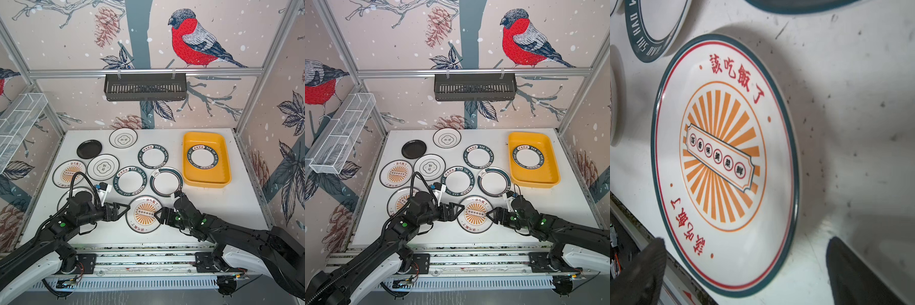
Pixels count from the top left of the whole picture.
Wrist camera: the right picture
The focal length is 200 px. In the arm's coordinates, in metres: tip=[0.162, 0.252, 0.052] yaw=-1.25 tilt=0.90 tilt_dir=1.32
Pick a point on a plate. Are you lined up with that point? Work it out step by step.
Plate: at (724, 158)
Going straight down, the gripper lands at: (779, 227)
Error right in the picture ~ -0.057 m
Error up in the picture ~ 0.029 m
Picture right, in the arm's axes = (cos(yaw), sin(yaw)) = (cos(-1.25), sin(-1.25)) = (0.315, -0.949)
Picture up, in the arm's axes = (-sin(yaw), cos(yaw)) = (0.949, 0.315)
Move = error right * picture right + error up * picture up = -0.057 * (0.315, -0.949) + 0.029 * (0.949, 0.315) = (0.010, 0.063) m
Target = tip + move = (0.162, 0.252) + (0.010, 0.063) = (0.172, 0.315) m
Length of the move = sqrt(0.010**2 + 0.063**2) = 0.064 m
Lined up (within 0.02 m)? 0.064 >= 0.02, so no
